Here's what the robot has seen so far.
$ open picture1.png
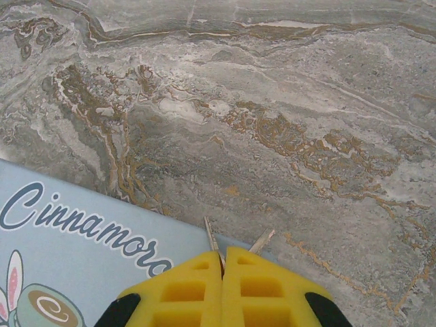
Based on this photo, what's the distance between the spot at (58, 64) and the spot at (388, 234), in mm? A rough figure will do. around 293 millimetres
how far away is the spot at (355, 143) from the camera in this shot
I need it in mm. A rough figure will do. around 184 millimetres
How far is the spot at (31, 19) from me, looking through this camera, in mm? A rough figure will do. around 259 millimetres
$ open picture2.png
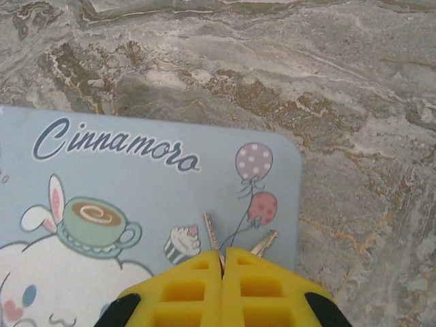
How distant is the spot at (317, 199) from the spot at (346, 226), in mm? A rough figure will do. around 24 millimetres
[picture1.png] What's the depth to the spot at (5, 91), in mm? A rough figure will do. around 235 millimetres
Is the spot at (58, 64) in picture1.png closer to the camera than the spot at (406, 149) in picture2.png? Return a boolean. false
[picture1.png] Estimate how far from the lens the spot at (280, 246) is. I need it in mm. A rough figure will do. around 170 millimetres
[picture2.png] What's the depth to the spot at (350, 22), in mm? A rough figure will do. around 217 millimetres
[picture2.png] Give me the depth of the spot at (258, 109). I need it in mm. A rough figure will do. around 202 millimetres
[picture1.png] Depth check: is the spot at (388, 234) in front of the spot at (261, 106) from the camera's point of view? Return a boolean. true
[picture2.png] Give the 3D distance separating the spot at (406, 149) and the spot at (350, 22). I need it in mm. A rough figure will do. around 115 millimetres
